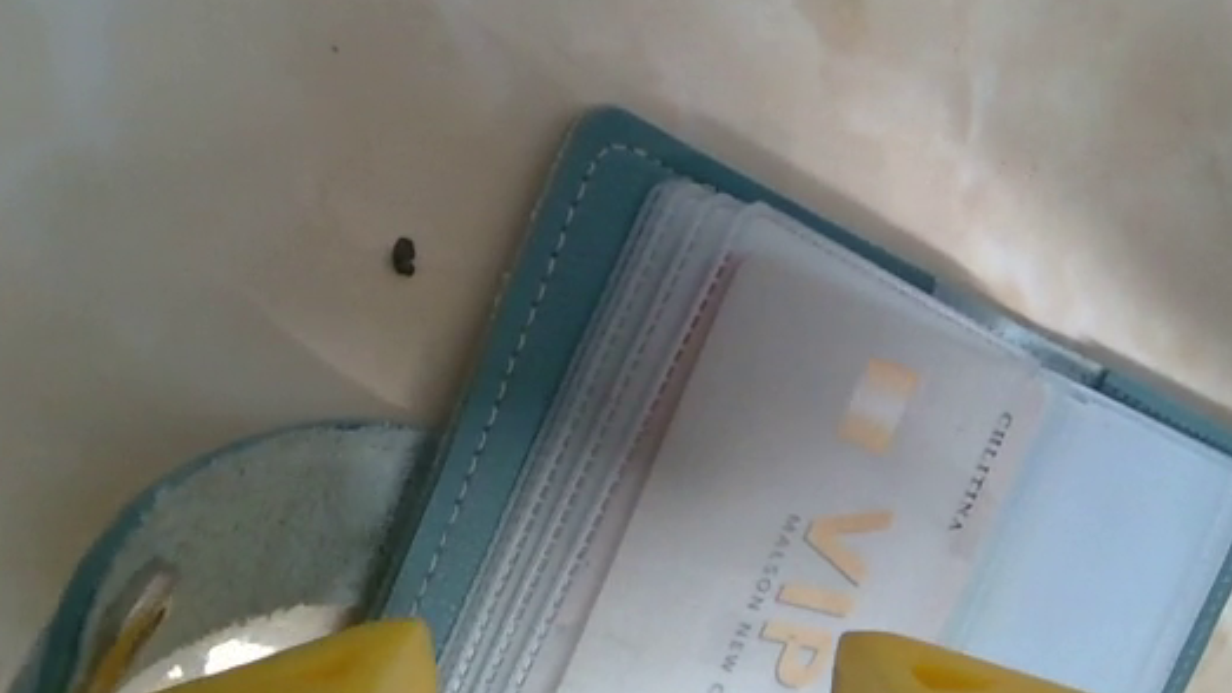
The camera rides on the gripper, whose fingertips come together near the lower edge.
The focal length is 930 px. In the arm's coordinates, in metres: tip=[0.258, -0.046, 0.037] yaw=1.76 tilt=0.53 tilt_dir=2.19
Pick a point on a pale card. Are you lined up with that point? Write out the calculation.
Pale card: pixel (830, 562)
Going straight down, the gripper lands at: (567, 595)
Offset right in the picture: about 0.036 m
Offset up in the picture: about -0.003 m
Picture right, in the arm's axes = (cos(yaw), sin(yaw)) = (cos(1.76), sin(1.76)) = (-0.188, 0.982)
Picture up, in the arm's axes = (-sin(yaw), cos(yaw)) = (-0.982, -0.188)
Move = offset right * picture right + offset up * picture up = 0.036 * (-0.188, 0.982) + (-0.003) * (-0.982, -0.188) = (-0.004, 0.036) m
New position = tip + move = (0.258, -0.046) + (-0.004, 0.036) = (0.254, -0.010) m
Length of the move = sqrt((-0.004)^2 + 0.036^2) = 0.036 m
Lined up (within 0.02 m)? 0.036 >= 0.02, so no
